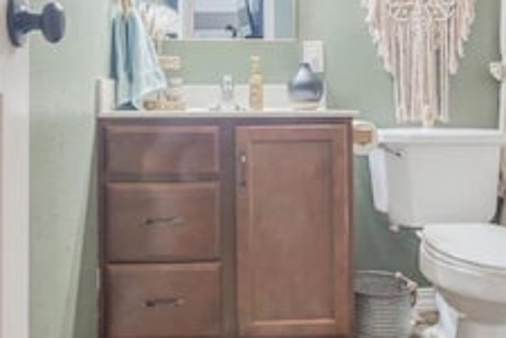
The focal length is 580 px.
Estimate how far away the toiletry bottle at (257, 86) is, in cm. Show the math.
Opposite edges: (255, 55), (256, 111)
Real span ≈ 21.0 cm
Span in the image = √((256 - 255)² + (111 - 55)²) = 56 px
Distance = focal length · real span / span in the image = 580 · 21.0 / 56 = 217.5 cm
